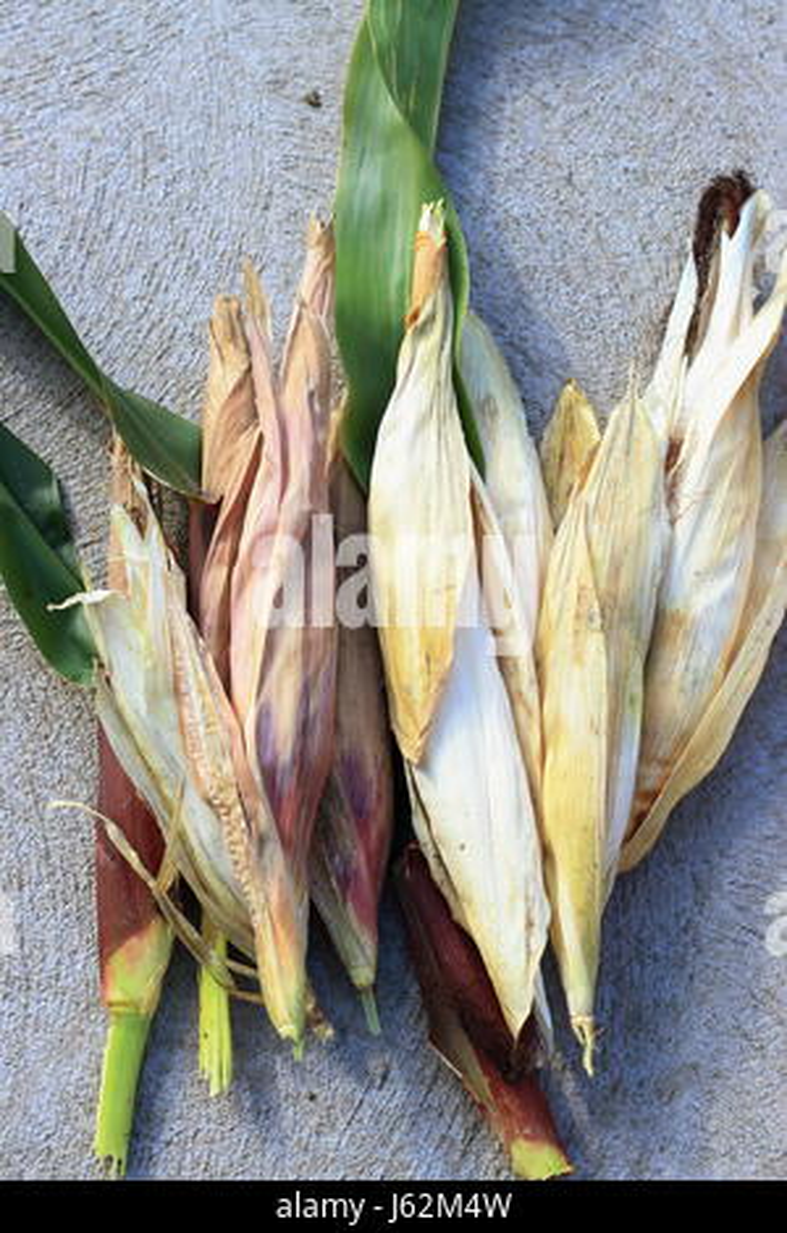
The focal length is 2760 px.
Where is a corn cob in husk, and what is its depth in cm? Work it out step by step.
Location: (449, 649)
Edges: (426, 208), (512, 1034)
Apparent size = sqrt((512 - 426)^2 + (1034 - 208)^2) = 830 px
Physical size ≈ 25.0 cm
Depth = focal length * physical size / apparent size = 2760 * 25.0 / 830 = 83.1 cm
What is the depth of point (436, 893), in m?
0.847
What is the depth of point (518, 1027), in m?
0.831
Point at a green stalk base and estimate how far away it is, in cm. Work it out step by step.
Location: (119, 1087)
Edges: (108, 1173), (129, 1011)
Apparent size = sqrt((129 - 108)^2 + (1173 - 1011)^2) = 163 px
Physical size ≈ 5.0 cm
Depth = focal length * physical size / apparent size = 2760 * 5.0 / 163 = 84.7 cm
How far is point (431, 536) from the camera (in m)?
0.829
